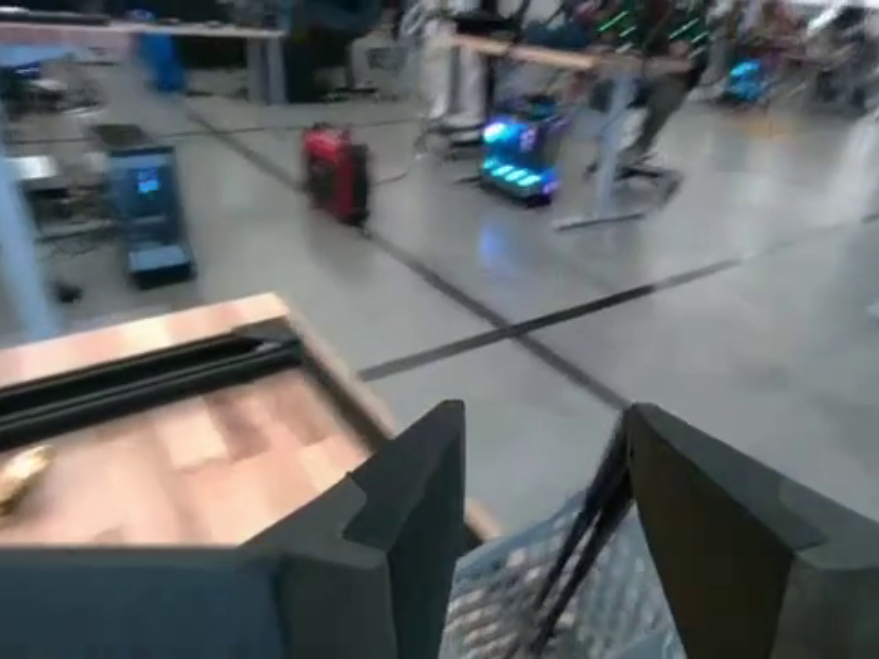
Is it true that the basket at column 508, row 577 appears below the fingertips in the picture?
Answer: Yes.
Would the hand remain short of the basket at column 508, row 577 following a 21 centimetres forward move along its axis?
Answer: No.
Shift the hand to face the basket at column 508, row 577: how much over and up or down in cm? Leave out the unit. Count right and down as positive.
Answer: [-0.5, 16.2]
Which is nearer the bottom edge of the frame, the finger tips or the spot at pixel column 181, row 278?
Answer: The finger tips.
